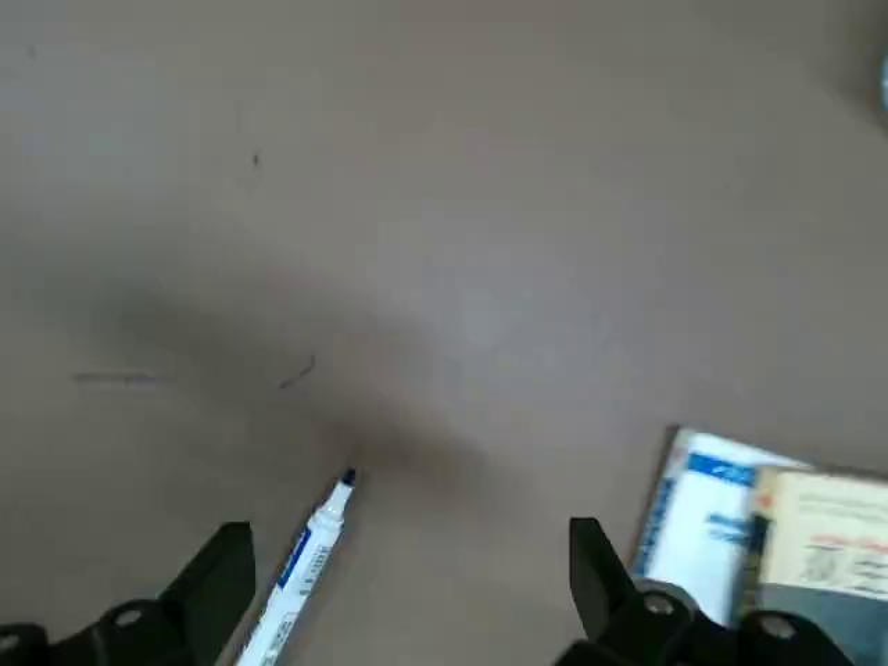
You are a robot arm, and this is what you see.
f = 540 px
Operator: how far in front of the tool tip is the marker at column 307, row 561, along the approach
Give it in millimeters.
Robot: 70 mm
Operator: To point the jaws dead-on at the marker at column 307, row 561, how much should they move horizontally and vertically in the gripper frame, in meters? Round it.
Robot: 0.05 m to the left, then 0.05 m down
